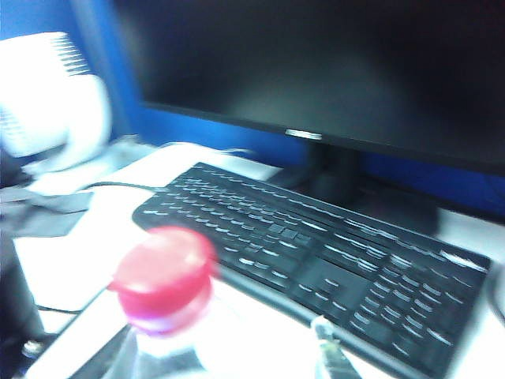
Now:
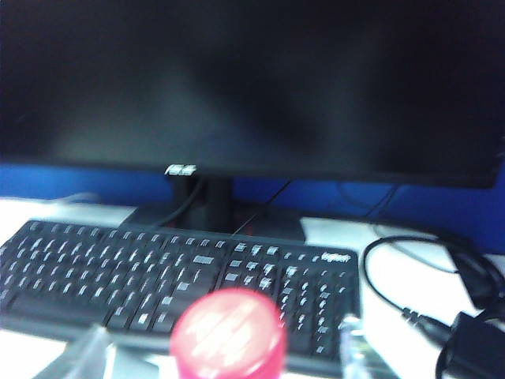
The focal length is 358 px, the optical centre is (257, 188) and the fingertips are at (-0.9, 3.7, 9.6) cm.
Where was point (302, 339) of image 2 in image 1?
[379, 329]
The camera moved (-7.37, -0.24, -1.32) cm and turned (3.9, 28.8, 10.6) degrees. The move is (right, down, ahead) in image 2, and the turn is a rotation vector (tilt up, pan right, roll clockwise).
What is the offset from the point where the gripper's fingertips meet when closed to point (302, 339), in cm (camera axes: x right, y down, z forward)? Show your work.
Match in image 1: (379, 329)
Lens distortion: small
Corrected for the turn = (379, 329) rotated by (-3.9, -28.8, -10.6) degrees = (221, 341)
Shift in x = 221 - 302 = -81 px
Pixels from centre = 221 - 257 = -36 px
Depth = (focal length × move right - pixels from centre × move ahead) / shift = (358 × (-7.37) - (-36) × (-1.32)) / (-81) = (-2638.46 - 47.52) / (-81) = -2685.98 / (-81) = 33.2 cm
Right of the camera = (x - centre x) × depth / focal length = (302 - 257) × 33.2 / 358 = 4.2 cm
Down from the camera = (y - centre y) × depth / focal length = (339 - 188) × 33.2 / 358 = 14.0 cm
From the fingertips = (right, down, depth) - fingertips = (4.2, 14.0, 33.2) - (-0.9, 3.7, 9.6) = (5.1, 10.3, 23.6) cm
Between the fingers? no
